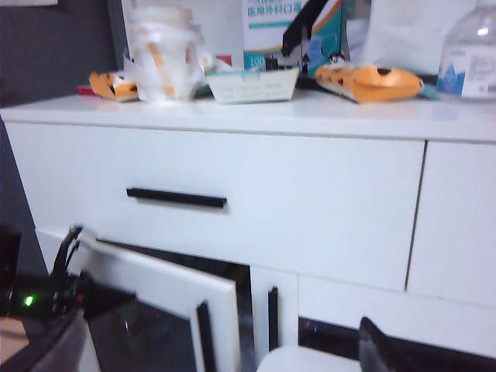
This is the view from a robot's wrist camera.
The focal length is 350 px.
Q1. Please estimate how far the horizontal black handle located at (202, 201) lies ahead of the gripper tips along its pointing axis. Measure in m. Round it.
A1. 0.32 m

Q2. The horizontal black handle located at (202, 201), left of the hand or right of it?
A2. left

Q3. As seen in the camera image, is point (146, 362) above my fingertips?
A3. no

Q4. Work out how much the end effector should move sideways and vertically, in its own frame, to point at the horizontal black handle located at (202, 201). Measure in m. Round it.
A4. 0.06 m left and 0.18 m down

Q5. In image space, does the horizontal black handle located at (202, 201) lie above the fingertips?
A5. yes

